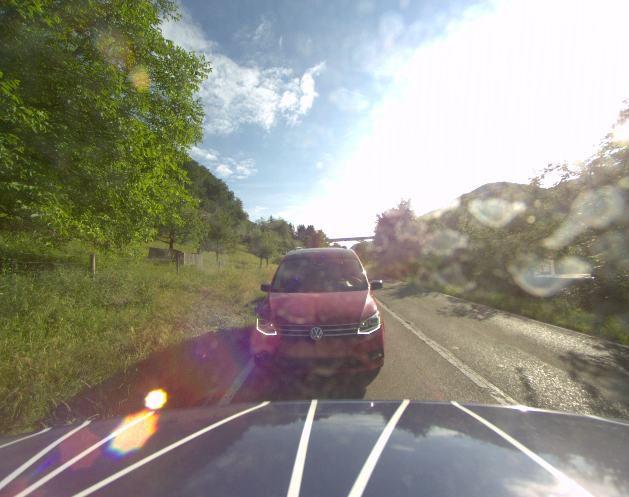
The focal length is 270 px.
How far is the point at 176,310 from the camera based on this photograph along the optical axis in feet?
23.7

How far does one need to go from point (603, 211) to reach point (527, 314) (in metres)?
2.85

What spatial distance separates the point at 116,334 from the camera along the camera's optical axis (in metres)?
5.09

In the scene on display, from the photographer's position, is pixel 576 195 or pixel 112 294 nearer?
pixel 112 294

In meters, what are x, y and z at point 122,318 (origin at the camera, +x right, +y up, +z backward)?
(-4.24, -1.55, -5.93)

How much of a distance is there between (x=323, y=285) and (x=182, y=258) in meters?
13.1

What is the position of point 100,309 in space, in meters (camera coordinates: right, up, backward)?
(-4.92, -1.40, -6.18)

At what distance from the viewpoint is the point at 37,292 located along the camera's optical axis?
17.9 feet

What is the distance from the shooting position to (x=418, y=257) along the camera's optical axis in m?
25.8

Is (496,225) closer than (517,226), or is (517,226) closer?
(517,226)

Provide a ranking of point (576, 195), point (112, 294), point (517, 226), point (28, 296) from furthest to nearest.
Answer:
point (517, 226)
point (576, 195)
point (112, 294)
point (28, 296)

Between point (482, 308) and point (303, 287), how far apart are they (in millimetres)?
6684

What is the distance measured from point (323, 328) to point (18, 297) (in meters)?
5.78

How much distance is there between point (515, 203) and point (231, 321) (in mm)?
20921

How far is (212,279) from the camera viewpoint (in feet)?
42.4

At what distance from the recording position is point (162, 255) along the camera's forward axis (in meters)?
16.5

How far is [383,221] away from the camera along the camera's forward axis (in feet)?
107

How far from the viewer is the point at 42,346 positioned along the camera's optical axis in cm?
417

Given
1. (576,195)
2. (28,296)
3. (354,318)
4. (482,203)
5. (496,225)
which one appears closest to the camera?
(354,318)

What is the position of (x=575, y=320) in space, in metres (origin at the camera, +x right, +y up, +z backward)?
(5.88, -1.62, -6.00)

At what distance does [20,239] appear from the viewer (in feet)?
33.2

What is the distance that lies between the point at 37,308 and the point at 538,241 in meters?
14.5

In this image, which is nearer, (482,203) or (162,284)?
(162,284)
